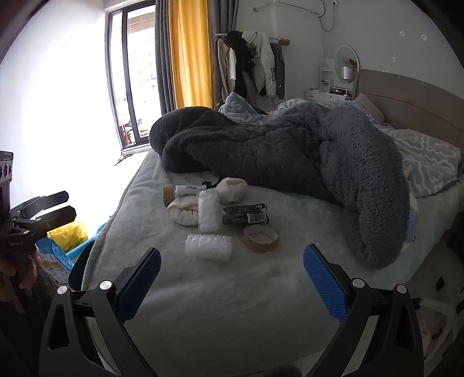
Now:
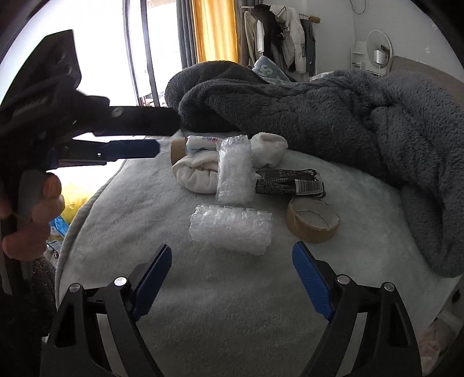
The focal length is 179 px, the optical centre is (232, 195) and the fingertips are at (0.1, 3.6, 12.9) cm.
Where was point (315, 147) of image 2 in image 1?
[270, 182]
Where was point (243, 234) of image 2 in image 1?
[215, 249]
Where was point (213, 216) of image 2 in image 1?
[197, 240]
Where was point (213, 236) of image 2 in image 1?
[198, 251]
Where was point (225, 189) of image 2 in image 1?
[203, 223]
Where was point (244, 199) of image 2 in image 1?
[216, 229]
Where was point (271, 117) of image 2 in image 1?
[236, 161]
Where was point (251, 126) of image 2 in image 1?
[221, 169]
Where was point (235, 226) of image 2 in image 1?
[211, 245]
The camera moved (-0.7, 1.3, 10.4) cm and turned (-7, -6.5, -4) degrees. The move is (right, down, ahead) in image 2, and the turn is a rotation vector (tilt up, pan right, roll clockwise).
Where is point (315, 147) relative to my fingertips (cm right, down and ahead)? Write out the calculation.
In image 1: (270, 182)
Lens distortion: too large to triangulate
Depth ≈ 27.2 cm
Right of the camera ≈ 14.1 cm
Down from the camera ≈ -8.2 cm
Offset = (right, down, depth) - fingertips = (14.1, -8.2, 27.2) - (0.1, 3.6, 12.9) = (14.0, -11.8, 14.3) cm
If I closed now, would that point be between the fingertips? no
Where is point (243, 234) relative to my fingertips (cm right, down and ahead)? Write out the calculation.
In image 1: (215, 249)
Lens distortion: too large to triangulate
Depth ≈ 12.5 cm
Right of the camera = (x - centre x) · depth / focal length = (243 - 232) · 12.5 / 179 = 0.8 cm
Down from the camera = (y - centre y) · depth / focal length = (234 - 195) · 12.5 / 179 = 2.7 cm
Offset = (right, down, depth) - fingertips = (0.8, 2.7, 12.5) - (0.1, 3.6, 12.9) = (0.7, -0.9, -0.4) cm
If I closed now, would that point be between the fingertips? yes
